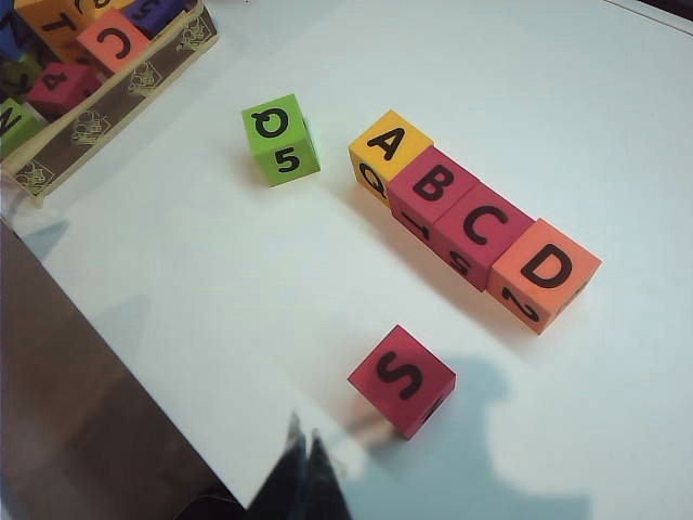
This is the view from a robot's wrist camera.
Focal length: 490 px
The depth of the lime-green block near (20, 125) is 47 centimeters.
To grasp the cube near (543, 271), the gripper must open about 5 centimeters.
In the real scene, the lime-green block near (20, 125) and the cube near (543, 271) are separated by 49 centimeters, point to point.
